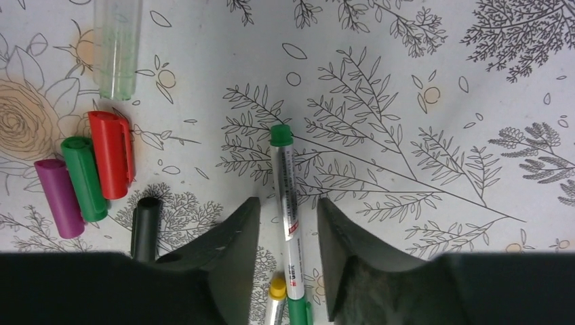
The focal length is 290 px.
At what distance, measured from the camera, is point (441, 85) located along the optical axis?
0.128 meters

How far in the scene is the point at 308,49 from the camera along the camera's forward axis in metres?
0.122

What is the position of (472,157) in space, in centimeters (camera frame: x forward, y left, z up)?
(14.2, -8.9, 0.4)

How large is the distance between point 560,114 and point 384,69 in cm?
8.6

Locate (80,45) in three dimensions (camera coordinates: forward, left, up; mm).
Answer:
(121, 87, 50)

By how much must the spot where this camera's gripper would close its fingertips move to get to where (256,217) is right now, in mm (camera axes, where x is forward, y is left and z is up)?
(-19, 14, -4)

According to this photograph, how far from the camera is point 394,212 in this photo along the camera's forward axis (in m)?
0.155

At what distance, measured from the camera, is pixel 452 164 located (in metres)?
0.144

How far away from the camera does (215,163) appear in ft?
0.468

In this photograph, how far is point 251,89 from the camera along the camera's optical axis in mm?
128

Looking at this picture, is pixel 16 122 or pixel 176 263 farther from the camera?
pixel 16 122

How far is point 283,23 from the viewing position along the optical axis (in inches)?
4.64

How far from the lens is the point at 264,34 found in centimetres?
12.0

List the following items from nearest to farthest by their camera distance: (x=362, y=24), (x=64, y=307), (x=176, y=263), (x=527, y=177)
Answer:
(x=64, y=307) < (x=176, y=263) < (x=362, y=24) < (x=527, y=177)

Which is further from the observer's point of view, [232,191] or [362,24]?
[232,191]

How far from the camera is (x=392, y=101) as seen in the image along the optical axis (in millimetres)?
131

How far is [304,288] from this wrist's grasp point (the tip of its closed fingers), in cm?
5.5

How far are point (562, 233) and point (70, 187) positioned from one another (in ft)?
0.851

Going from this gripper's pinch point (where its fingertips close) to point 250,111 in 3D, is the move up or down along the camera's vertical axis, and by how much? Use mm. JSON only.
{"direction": "up", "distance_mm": 43}

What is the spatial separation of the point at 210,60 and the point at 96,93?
54mm

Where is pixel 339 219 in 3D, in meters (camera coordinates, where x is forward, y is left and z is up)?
(0.106, -0.018, -0.019)

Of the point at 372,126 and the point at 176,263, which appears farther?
the point at 372,126

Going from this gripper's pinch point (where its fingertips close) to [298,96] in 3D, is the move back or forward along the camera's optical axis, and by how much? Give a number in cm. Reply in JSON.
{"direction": "back", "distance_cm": 2.0}

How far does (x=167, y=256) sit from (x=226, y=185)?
0.251 ft

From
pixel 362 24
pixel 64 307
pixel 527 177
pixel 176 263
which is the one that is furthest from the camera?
pixel 527 177

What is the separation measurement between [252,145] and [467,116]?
0.329 ft
